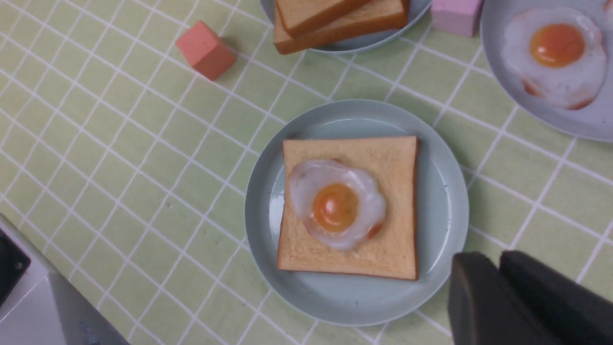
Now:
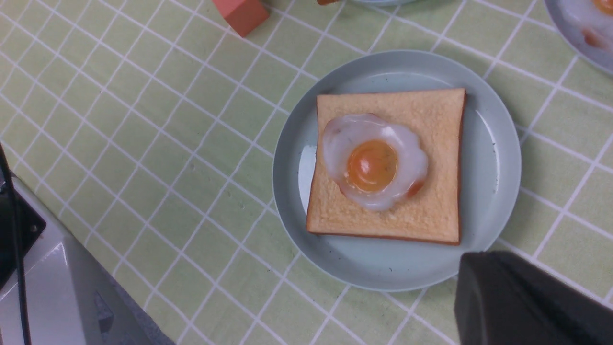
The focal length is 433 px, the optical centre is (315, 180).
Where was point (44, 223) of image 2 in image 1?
[28, 260]
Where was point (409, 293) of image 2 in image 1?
[374, 326]
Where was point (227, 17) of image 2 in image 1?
[195, 65]
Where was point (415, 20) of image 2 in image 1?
[373, 67]
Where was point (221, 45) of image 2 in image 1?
[191, 87]
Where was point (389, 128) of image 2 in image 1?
[350, 173]
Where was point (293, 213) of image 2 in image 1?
[265, 250]
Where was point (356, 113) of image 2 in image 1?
[320, 157]
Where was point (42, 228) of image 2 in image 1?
[27, 264]
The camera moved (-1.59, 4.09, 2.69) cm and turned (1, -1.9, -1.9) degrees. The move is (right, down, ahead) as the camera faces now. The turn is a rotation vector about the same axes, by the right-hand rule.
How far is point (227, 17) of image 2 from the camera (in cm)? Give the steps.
In image 1: (195, 65)
Lens distortion: small
With the camera's turn undone = (195, 65) rotated by (-1, 1.9, 1.9) degrees = (215, 70)
Parallax in y = 70 - 17 = 53 px
Pixels from centre = 70 - 180 = -110 px
Depth = (focal length · move down - pixels from centre · move ahead) / parallax = (433 · 4.09 - (-110) · 2.69) / 53 = (1770.97 - (-295.9)) / 53 = 2066.87 / 53 = 39.0 cm
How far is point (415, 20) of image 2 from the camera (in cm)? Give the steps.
In image 1: (373, 67)
Lens distortion: small
With the camera's turn undone = (373, 67) rotated by (-1, 1.9, 1.9) degrees = (391, 77)
Parallax in y = 77 - 20 = 57 px
Pixels from centre = 77 - 180 = -103 px
Depth = (focal length · move down - pixels from centre · move ahead) / parallax = (433 · 4.09 - (-103) · 2.69) / 57 = (1770.97 - (-277.07)) / 57 = 2048.04 / 57 = 35.9 cm
